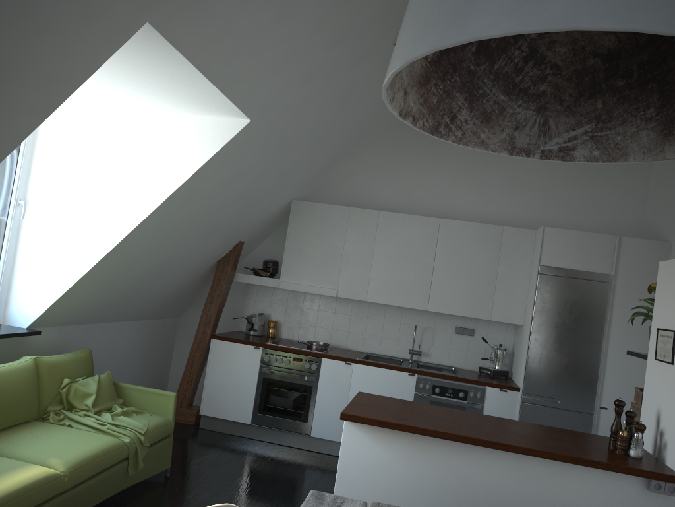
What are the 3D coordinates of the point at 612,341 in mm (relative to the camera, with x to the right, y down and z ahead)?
(2378, 762, 5063)

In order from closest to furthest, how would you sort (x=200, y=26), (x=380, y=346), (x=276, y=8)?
(x=200, y=26), (x=276, y=8), (x=380, y=346)

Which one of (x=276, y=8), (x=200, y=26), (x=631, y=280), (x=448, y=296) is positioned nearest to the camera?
(x=200, y=26)

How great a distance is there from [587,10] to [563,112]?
0.67 metres

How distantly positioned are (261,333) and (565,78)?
16.9 ft

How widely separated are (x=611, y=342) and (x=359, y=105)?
118 inches

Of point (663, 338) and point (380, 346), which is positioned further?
point (380, 346)

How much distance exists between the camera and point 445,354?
6017 millimetres

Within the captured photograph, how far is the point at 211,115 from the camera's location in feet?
13.0

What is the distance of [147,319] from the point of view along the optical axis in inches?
229

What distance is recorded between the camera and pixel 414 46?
0.93 metres

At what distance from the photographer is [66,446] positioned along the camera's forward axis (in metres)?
3.31

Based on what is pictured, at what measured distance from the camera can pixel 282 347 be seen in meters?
5.55

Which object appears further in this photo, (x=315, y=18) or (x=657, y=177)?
(x=657, y=177)

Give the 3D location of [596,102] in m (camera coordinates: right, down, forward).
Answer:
(0.60, -0.35, 1.35)

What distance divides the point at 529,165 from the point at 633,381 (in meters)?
2.31

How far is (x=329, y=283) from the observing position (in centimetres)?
581

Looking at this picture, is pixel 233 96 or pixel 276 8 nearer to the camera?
pixel 276 8

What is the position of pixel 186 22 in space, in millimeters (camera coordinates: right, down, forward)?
(-702, -1071, 2711)

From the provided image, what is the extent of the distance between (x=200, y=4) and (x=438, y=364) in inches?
172

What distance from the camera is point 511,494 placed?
2962 mm

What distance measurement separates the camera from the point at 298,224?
5.91 metres

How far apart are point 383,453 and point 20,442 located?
2020 mm
